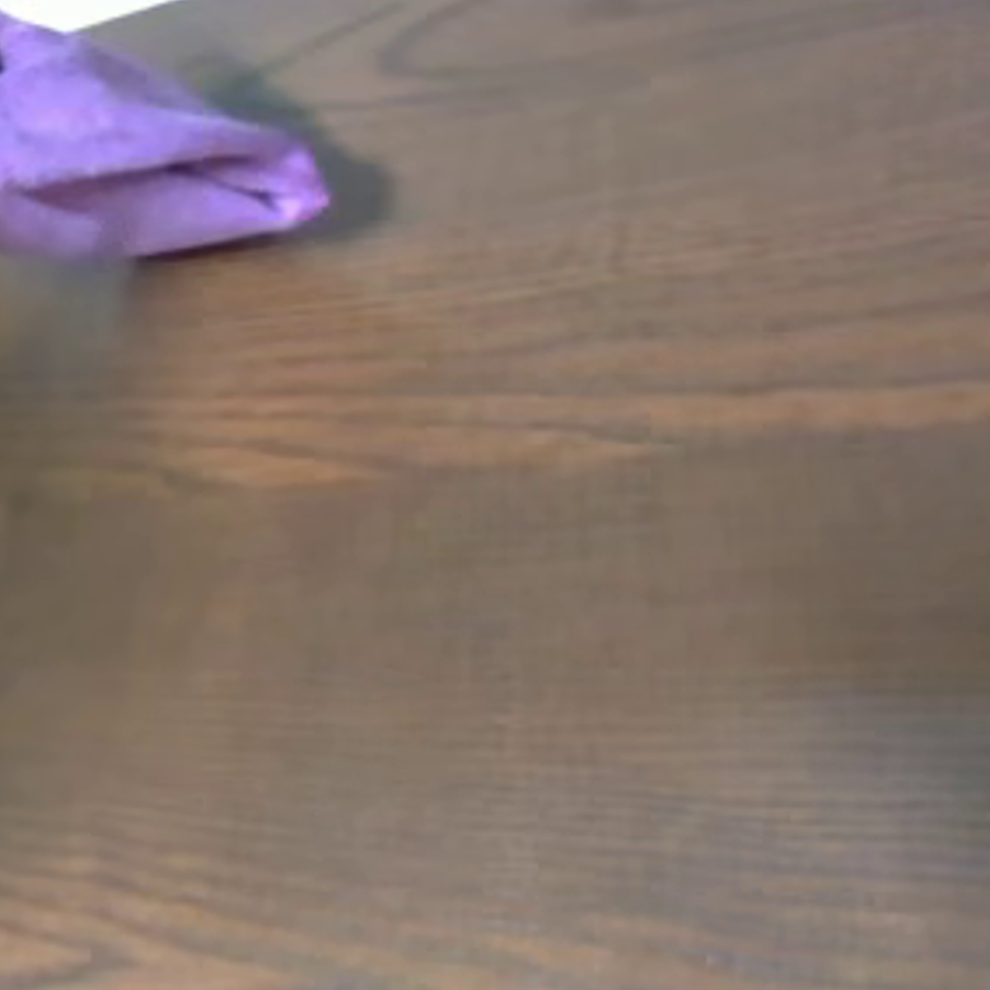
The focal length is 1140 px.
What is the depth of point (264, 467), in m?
0.443
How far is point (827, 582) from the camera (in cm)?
33.2
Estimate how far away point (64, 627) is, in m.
0.445
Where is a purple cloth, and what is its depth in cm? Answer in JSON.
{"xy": [82, 159], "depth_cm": 42.6}
